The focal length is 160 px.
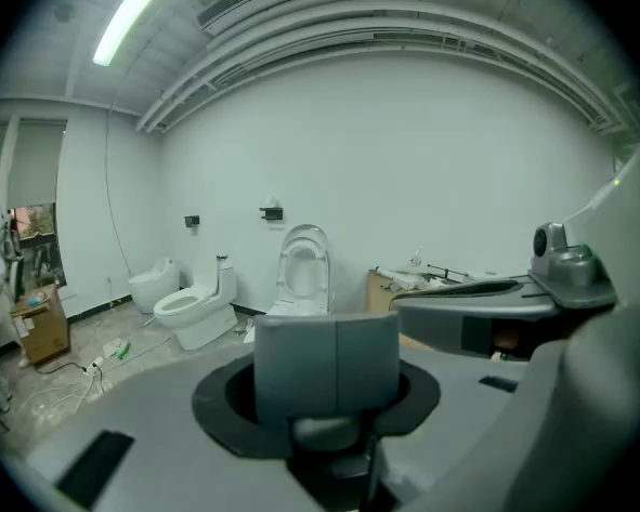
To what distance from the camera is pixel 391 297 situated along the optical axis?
0.77 metres

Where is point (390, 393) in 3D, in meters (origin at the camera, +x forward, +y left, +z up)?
(0.060, -0.034, -0.065)

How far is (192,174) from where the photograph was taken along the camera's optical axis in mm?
1548

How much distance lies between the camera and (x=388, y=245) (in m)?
1.13

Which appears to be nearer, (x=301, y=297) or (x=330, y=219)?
(x=301, y=297)

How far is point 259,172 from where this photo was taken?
1.31 m

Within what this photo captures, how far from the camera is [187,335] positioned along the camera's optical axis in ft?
3.28

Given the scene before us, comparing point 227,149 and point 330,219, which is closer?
point 330,219

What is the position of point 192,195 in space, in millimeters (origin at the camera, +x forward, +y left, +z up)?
(1592, 1534, 742)

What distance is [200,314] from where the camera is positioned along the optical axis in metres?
1.07

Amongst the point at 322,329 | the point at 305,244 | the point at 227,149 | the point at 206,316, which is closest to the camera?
the point at 322,329

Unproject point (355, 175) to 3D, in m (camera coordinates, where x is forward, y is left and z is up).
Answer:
(1.112, -0.263, 0.584)

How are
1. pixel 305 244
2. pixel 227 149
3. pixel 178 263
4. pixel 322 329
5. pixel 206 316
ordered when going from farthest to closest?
pixel 178 263
pixel 227 149
pixel 206 316
pixel 305 244
pixel 322 329

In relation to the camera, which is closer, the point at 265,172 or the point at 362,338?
the point at 362,338

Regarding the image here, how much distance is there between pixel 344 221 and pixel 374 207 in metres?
0.23

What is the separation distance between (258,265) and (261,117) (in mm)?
1425

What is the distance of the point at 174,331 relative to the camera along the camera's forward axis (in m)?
0.97

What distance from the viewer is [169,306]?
37.46 inches

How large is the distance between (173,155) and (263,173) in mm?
1743

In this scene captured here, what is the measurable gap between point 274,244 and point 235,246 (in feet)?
1.54

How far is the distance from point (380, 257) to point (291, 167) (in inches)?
39.27

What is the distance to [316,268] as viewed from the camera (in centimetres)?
106.3

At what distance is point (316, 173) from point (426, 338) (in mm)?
1302
